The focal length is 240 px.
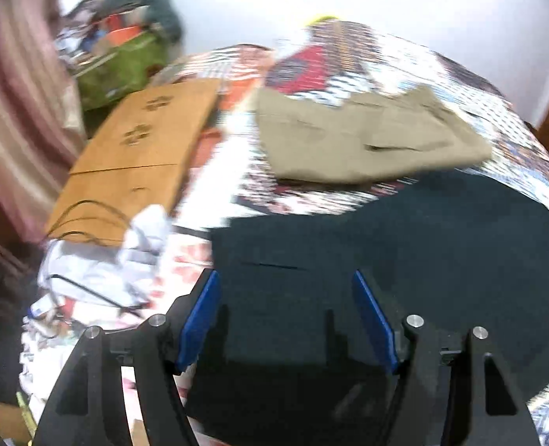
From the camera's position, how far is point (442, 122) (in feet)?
0.867

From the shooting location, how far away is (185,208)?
239mm

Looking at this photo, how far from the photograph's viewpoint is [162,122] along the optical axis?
1.547 ft

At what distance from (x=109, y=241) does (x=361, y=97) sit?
47.0 centimetres

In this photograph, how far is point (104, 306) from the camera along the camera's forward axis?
1.171 feet

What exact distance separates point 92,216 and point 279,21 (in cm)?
137.2

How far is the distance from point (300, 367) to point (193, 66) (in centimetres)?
92.1

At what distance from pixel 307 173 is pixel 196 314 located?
0.698 ft

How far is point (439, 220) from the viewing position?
179 millimetres

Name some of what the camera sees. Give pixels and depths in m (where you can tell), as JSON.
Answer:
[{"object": "brown cardboard sheet", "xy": [143, 142], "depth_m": 0.436}, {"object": "patterned bedspread", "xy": [382, 60], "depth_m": 0.433}, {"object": "curtain", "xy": [14, 115]}, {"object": "black pants", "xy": [422, 256], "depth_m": 0.168}]

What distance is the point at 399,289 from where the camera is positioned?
0.159 meters

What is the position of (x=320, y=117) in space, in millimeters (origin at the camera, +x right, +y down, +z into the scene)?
(65, -149, 314)

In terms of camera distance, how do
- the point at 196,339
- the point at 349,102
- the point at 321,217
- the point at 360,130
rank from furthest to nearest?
the point at 349,102 → the point at 360,130 → the point at 321,217 → the point at 196,339

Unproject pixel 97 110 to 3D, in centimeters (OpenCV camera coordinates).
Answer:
(-110.0, -67.0, 105.7)

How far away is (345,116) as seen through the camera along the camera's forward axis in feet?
1.006

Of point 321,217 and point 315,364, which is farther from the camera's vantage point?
point 321,217

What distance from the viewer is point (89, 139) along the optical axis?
1112 mm

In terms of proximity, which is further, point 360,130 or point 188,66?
point 188,66
